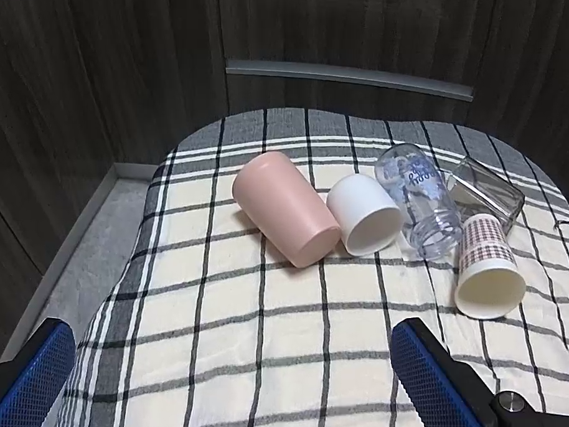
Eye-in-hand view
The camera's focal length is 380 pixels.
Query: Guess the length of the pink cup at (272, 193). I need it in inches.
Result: around 4.7 inches
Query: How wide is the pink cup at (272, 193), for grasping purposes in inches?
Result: around 2.5 inches
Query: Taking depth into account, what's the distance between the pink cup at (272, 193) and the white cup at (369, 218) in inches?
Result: around 3.8 inches
